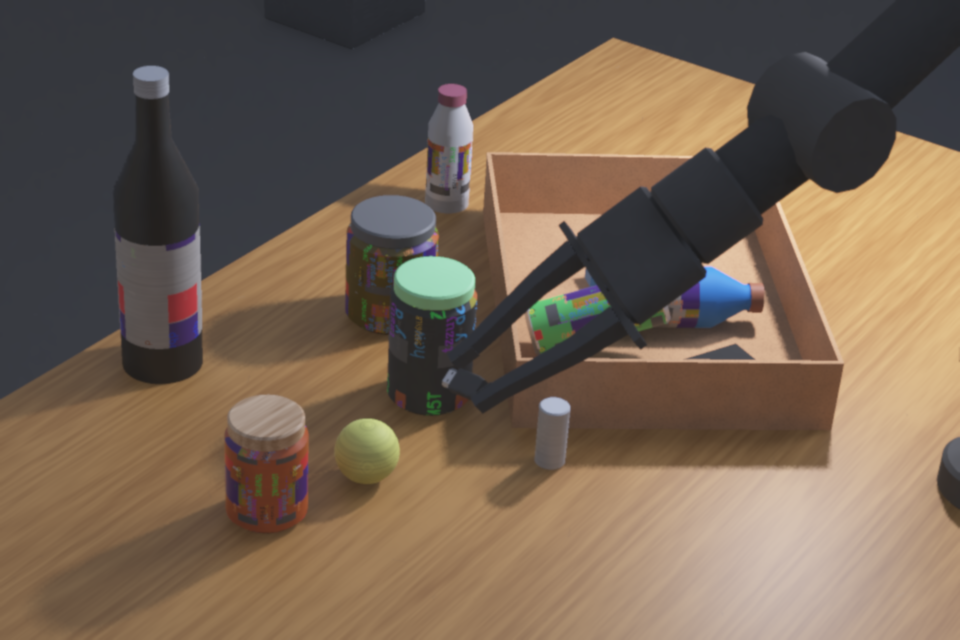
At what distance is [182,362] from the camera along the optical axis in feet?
5.825

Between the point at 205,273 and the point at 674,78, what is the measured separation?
3.631 feet

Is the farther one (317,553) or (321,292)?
(321,292)

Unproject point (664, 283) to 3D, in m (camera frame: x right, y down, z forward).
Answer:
(0.124, -0.025, 1.284)

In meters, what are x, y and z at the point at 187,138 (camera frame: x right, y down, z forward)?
(-0.557, -0.346, 3.631)

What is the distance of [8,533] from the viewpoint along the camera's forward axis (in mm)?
1586

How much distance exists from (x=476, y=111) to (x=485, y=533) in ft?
7.399

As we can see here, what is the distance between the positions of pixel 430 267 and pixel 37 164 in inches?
76.97

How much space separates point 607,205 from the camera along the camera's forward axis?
208.7 cm

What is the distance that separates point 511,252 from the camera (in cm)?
201.3

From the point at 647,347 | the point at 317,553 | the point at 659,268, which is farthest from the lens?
the point at 647,347

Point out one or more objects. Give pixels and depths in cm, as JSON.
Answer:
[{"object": "cylinder", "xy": [552, 433], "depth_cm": 167.8}, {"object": "bottle", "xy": [157, 245], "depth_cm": 169.9}]

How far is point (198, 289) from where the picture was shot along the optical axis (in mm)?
1758

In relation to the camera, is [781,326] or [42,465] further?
[781,326]

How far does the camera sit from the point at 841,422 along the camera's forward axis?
1789 mm

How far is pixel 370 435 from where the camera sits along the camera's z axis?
5.376ft

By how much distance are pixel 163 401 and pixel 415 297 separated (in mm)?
261

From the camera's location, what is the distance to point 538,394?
173.3cm
